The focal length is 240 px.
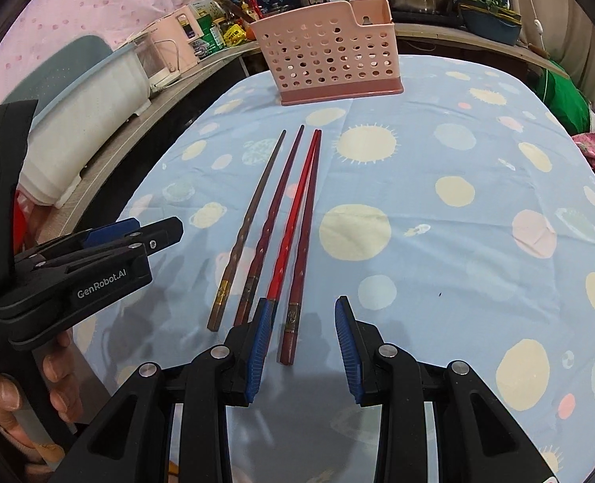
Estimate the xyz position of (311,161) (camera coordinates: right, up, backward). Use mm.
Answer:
(14, 80, -236)

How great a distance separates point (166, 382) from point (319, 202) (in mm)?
172

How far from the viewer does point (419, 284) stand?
0.141m

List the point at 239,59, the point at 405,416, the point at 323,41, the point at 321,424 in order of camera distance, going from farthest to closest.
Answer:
the point at 239,59 → the point at 323,41 → the point at 321,424 → the point at 405,416

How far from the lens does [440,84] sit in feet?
0.889

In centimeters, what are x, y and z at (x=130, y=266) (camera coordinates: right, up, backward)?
(-7.7, -1.1, -9.4)

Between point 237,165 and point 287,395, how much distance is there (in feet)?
0.797

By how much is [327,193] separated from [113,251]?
0.167 meters

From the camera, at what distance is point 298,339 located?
5.75 inches

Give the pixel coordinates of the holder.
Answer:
(329, 55)

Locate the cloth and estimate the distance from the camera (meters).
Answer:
(440, 233), 0.155 meters

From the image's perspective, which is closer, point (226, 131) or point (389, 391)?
point (389, 391)

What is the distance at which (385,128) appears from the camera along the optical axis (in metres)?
0.235

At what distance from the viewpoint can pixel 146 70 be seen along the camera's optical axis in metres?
0.585

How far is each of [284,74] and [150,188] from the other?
0.853ft

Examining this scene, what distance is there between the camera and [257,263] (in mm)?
186

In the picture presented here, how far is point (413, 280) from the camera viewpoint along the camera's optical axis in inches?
5.68

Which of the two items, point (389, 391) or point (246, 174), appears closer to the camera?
point (389, 391)

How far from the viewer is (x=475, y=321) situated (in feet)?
0.378
